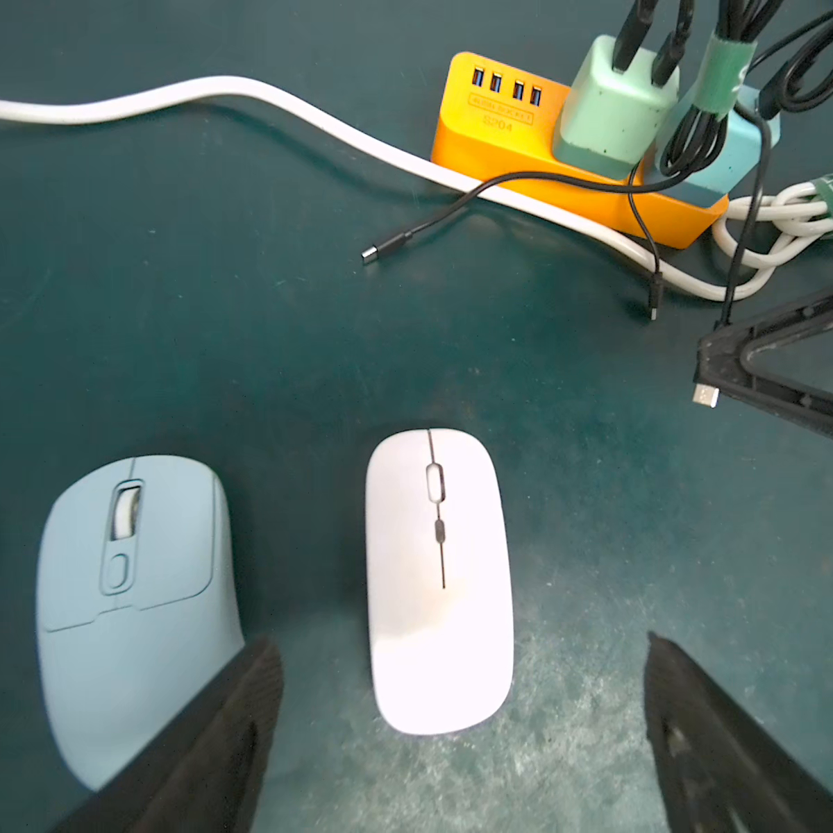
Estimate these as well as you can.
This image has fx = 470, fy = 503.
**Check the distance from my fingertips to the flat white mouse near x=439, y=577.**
86 millimeters.

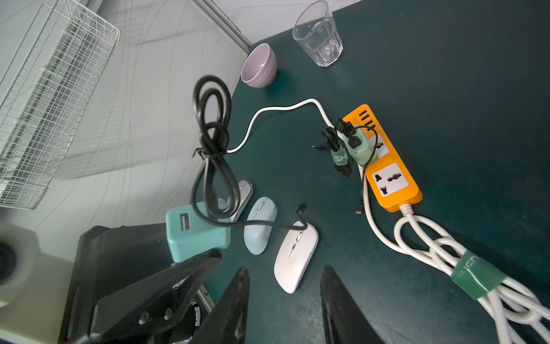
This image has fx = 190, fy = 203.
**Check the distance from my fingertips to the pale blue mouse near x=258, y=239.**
304 millimeters.

